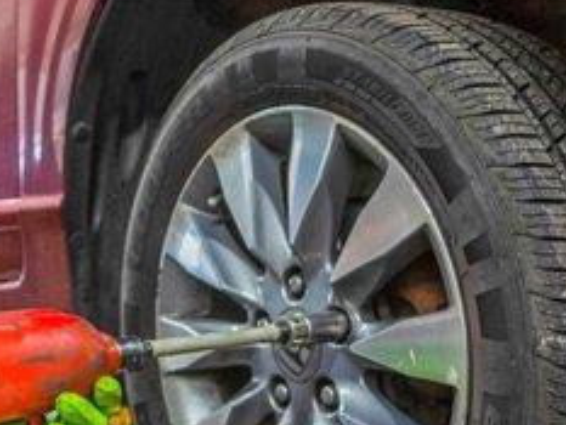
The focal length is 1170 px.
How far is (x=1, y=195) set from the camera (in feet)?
5.95

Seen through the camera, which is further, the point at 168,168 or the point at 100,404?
the point at 168,168

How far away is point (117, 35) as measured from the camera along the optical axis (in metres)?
1.70

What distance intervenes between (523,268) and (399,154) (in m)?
0.19

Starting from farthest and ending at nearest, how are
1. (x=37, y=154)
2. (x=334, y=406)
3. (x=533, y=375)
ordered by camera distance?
(x=37, y=154), (x=334, y=406), (x=533, y=375)

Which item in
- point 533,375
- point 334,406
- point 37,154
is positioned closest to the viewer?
point 533,375

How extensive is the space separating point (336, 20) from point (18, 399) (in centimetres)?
58

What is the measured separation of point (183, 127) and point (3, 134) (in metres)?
0.43

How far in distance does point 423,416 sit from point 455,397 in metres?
0.17

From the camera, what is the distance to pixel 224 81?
146cm

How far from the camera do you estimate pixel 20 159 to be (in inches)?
70.1

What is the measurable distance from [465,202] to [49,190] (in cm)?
75

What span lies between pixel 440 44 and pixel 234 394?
55 centimetres

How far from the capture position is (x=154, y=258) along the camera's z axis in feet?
5.10

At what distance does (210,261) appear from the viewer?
148 cm

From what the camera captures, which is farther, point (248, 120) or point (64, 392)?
point (248, 120)

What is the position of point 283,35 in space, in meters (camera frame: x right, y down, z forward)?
(0.00, -0.21, 1.40)

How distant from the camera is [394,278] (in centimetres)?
136

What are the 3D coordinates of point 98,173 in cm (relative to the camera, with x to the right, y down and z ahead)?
(-28, -6, 175)

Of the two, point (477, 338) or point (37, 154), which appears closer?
point (477, 338)

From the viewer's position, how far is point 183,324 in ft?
4.97

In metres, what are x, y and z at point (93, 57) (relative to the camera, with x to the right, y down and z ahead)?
(-0.27, -0.23, 1.69)

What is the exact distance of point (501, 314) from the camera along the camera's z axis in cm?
118
